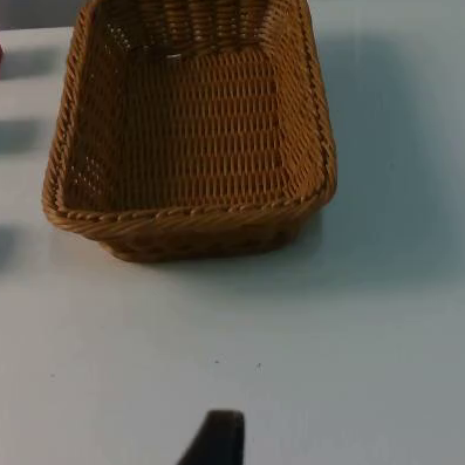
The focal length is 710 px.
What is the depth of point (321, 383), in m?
0.442
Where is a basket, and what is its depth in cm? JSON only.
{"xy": [193, 148], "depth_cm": 58.2}
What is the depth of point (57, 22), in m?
0.796
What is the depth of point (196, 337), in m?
0.469
